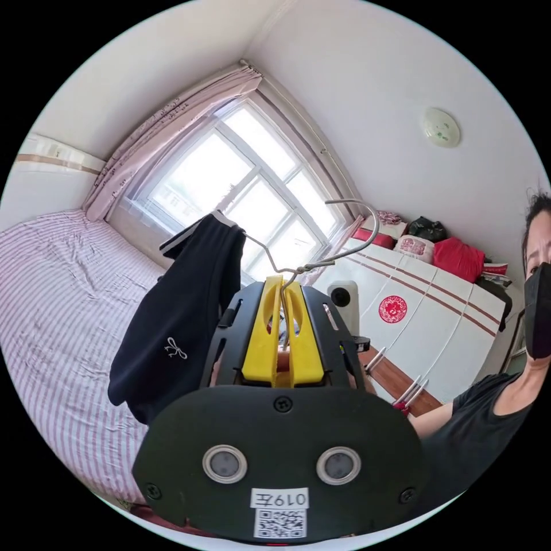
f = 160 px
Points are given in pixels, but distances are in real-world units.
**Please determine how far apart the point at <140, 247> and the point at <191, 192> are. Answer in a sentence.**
The vector from the point at <140, 247> to the point at <191, 192> has a length of 0.85 m.

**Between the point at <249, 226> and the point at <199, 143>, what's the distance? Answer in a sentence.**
distance from the point at <249, 226> to the point at <199, 143> is roughly 1.24 m

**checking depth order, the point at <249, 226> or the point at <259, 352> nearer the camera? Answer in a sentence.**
The nearer to the camera, of the point at <249, 226> and the point at <259, 352>, is the point at <259, 352>.

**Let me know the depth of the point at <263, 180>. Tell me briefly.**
The point at <263, 180> sits 1.92 m from the camera.

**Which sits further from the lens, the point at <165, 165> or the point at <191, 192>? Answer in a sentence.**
Depth comparison of the point at <191, 192> and the point at <165, 165>: the farther is the point at <191, 192>.

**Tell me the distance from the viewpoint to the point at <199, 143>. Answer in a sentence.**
From the look of it, the point at <199, 143> is 1.28 m from the camera.

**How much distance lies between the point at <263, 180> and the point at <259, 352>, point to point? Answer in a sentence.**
The point at <259, 352> lies at a distance from the point at <263, 180> of about 2.30 m.

